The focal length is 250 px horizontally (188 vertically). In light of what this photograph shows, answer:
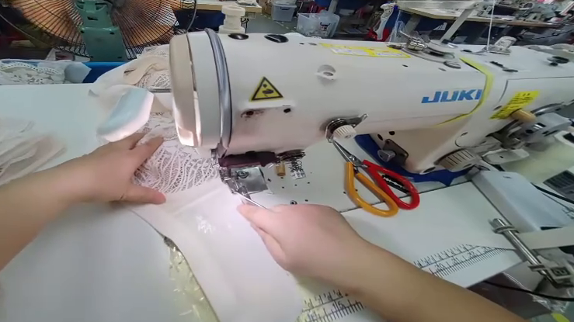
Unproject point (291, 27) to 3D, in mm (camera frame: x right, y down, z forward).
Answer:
(79, -2651, 3236)

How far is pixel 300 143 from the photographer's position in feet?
0.785

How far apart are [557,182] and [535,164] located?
119mm

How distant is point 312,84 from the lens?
155 millimetres

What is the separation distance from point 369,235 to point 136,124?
0.303m

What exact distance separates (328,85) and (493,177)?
39.0cm

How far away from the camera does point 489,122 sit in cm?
28.3

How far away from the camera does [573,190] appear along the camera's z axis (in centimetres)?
48.5

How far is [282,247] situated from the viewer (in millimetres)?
240

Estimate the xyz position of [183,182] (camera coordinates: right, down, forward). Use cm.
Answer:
(-12.9, 3.3, 31.5)

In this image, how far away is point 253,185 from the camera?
0.345m

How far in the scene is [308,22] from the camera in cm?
282.5

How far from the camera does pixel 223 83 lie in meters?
0.132

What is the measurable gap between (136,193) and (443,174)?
1.392 feet

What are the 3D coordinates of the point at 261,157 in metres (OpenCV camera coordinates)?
(-0.023, -0.005, 0.219)

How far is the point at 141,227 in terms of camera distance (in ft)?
0.913

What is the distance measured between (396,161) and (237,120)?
0.989 ft
